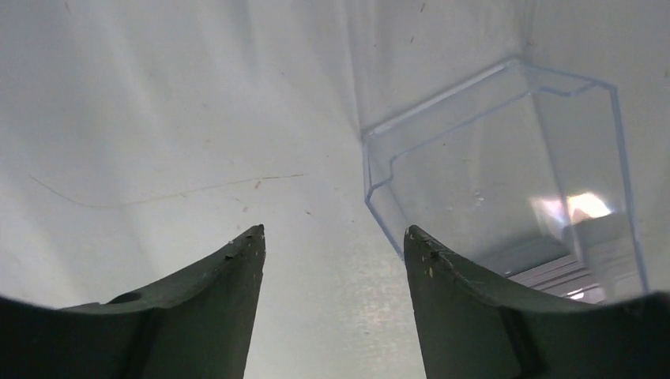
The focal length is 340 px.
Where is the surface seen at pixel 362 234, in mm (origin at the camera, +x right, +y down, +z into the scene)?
(16, 29, 218)

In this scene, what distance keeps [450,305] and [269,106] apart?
0.136 meters

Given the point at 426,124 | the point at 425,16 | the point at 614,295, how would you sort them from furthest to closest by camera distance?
the point at 614,295, the point at 426,124, the point at 425,16

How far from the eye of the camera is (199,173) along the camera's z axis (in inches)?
7.93

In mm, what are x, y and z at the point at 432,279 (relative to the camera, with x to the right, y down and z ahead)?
(30, 28, 106)

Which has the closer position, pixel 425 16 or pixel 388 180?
pixel 425 16

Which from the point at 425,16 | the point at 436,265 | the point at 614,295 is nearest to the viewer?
the point at 436,265

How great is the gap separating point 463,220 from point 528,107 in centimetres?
7.4

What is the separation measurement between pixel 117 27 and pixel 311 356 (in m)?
0.257

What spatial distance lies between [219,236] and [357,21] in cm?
15.3

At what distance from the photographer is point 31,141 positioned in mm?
195

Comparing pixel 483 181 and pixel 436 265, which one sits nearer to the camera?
pixel 436 265

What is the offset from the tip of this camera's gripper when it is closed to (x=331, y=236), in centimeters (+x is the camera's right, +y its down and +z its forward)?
(-0.2, 1.1, 7.1)

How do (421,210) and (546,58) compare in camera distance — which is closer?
(546,58)

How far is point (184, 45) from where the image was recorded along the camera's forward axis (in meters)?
0.169

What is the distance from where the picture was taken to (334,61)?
0.170 m

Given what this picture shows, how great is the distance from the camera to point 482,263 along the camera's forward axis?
0.743 ft

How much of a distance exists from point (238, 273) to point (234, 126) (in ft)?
0.339

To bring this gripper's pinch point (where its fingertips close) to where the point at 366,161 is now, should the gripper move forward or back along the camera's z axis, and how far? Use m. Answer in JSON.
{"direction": "forward", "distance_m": 0.046}

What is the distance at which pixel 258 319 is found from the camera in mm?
257

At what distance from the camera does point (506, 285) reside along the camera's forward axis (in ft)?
0.271

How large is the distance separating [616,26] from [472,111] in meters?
0.073

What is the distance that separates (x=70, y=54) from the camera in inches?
6.78

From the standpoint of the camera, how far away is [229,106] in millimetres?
182

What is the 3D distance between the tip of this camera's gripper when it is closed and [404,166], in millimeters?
69

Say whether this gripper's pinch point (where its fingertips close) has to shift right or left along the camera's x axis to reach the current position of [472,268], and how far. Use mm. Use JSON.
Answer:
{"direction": "right", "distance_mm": 40}

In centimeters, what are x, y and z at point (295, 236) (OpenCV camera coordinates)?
(-2.7, 3.0, 22.1)
